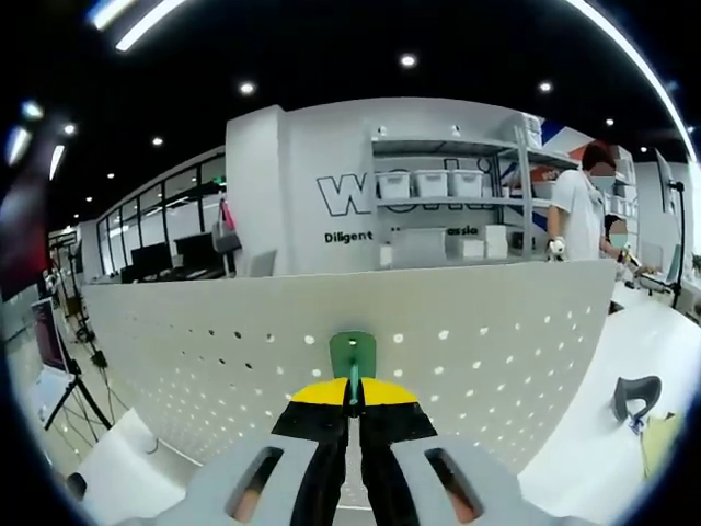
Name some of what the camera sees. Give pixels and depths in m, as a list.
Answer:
- small green plastic hook (353, 356): 0.124 m
- white perforated metal panel (219, 362): 0.148 m

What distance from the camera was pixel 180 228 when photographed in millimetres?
3194

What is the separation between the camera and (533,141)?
161.1 cm

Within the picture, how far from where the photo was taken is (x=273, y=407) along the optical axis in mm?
153

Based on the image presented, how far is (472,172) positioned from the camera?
168.8cm

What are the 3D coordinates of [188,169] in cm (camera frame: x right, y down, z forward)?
(-281.9, -173.1, 292.2)

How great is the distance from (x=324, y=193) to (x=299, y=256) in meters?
0.78

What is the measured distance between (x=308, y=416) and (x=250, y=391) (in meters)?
0.12

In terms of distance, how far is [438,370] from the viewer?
0.13 metres

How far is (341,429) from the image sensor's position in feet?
0.21

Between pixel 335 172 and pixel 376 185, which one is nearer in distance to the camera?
pixel 376 185

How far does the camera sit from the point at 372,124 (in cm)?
222.8

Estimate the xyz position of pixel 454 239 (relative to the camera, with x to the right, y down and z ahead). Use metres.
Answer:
(1.073, -0.337, 2.317)

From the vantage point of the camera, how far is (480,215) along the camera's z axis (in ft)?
7.59

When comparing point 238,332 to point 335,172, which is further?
point 335,172

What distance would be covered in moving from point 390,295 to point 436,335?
0.121 feet

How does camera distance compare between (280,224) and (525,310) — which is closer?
(525,310)

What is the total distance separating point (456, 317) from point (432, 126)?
2.78 m
